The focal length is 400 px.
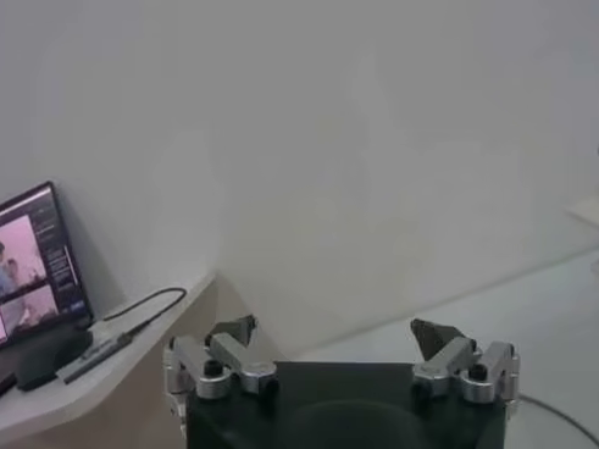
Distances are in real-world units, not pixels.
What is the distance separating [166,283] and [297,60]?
0.442m

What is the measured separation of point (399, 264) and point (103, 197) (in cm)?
52.2

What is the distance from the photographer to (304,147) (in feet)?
2.091

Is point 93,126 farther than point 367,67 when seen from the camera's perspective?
Yes

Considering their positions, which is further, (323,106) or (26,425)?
(323,106)

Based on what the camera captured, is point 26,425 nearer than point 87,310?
Yes

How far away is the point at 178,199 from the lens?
691 mm

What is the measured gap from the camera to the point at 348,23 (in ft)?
1.923

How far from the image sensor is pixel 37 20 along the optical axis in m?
0.658

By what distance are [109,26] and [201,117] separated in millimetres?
201

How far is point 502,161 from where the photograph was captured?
593 millimetres

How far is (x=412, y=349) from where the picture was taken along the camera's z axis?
57.6cm

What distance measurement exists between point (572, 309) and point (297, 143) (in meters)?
0.451

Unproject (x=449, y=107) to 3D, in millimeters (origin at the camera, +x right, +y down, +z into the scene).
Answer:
(225, -174, 589)

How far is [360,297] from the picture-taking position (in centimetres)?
67.7

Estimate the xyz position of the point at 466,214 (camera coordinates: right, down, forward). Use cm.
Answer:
(26.4, -1.6, 61.9)

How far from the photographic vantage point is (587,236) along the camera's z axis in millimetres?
596

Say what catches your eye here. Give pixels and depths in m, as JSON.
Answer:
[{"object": "laptop", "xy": [0, 275], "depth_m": 0.724}]
